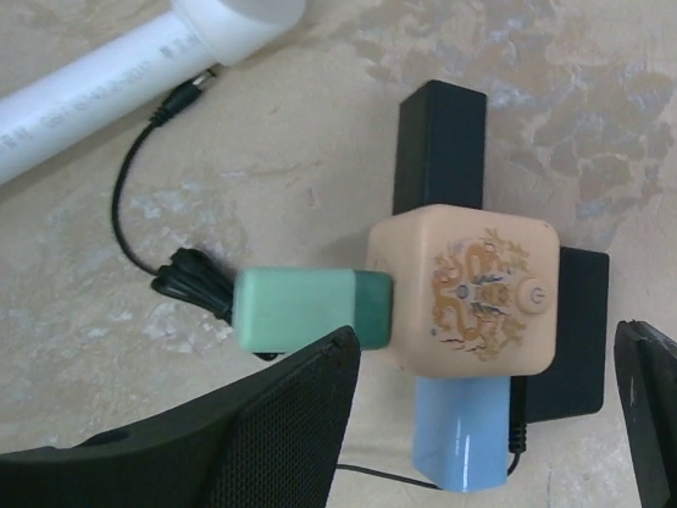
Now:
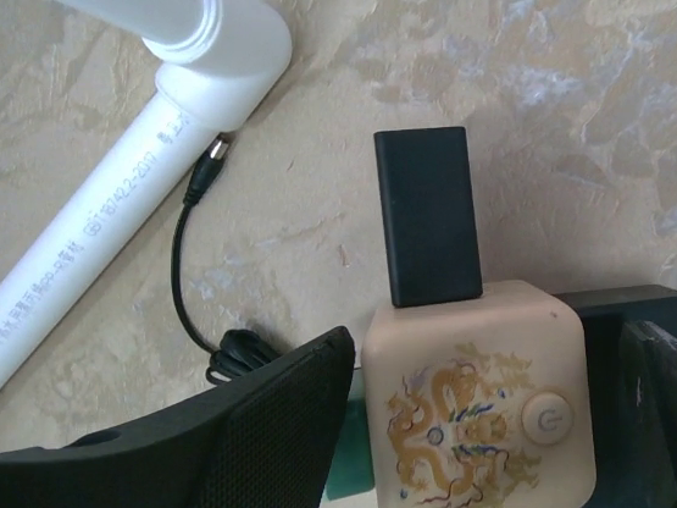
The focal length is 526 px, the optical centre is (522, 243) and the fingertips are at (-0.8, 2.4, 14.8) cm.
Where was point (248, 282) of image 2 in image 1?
[203, 208]
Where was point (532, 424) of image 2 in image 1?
[527, 296]
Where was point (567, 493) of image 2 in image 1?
[537, 357]
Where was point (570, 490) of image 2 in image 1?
[539, 354]
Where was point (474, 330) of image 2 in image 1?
[497, 222]
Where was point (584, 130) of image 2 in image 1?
[533, 134]
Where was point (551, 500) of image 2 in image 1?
[528, 359]
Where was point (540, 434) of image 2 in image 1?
[531, 304]
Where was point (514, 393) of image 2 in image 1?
[516, 273]
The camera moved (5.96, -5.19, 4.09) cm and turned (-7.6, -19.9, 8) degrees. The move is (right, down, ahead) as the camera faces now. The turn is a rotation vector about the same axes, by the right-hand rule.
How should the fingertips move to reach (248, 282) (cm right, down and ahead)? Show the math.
In image 1: (203, 208)
Lens distortion: small
Corrected for the turn = (203, 208) rotated by (7.6, 19.9, -8) degrees = (408, 174)
Shift in x = 408 - 248 = 160 px
Pixels from centre = 408 - 522 = -114 px
Depth = (focal length × move right - pixels from centre × move ahead) / shift = (526 × 5.96 - (-114) × 4.09) / 160 = (3134.96 - (-466.26)) / 160 = 3601.22 / 160 = 22.5 cm
Right of the camera ≈ -11.9 cm
Down from the camera ≈ 1.7 cm
From the fingertips = (right, down, depth) - fingertips = (-11.9, 1.7, 22.5) - (-0.8, 2.4, 14.8) = (-11.1, -0.7, 7.7) cm
If I closed now, would that point be between the fingertips? no
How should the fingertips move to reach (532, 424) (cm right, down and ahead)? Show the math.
In image 1: (527, 296)
Lens distortion: small
Corrected for the turn = (527, 296) rotated by (7.6, 19.9, -8) degrees = (720, 212)
Shift in y = 212 - 424 = -212 px
Pixels from centre = 212 - 243 = -31 px
Depth = (focal length × move down - pixels from centre × move ahead) / shift = (526 × (-5.19) - (-31) × 4.09) / (-212) = (-2729.94 - (-126.79)) / (-212) = -2603.15 / (-212) = 12.3 cm
Right of the camera = (x - centre x) × depth / focal length = (532 - 522) × 12.3 / 526 = 0.2 cm
Down from the camera = (y - centre y) × depth / focal length = (424 - 243) × 12.3 / 526 = 4.2 cm
From the fingertips = (right, down, depth) - fingertips = (0.2, 4.2, 12.3) - (-0.8, 2.4, 14.8) = (1.0, 1.8, -2.5) cm
If I closed now, would that point be between the fingertips? maybe
